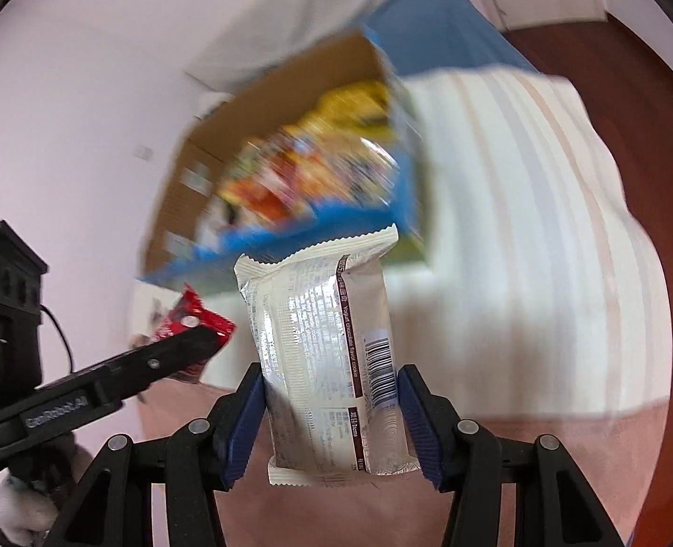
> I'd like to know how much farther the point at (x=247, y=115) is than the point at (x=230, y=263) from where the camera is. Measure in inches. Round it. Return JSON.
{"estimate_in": 4}
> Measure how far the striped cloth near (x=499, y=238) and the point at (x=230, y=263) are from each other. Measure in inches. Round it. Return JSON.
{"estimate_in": 9}
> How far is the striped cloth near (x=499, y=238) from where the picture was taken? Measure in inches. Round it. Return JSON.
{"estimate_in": 8}
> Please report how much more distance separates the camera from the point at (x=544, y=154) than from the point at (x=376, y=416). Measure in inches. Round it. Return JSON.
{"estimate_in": 4}
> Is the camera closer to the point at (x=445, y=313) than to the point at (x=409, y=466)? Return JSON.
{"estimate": false}
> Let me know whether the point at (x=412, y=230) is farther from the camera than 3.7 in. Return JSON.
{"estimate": true}
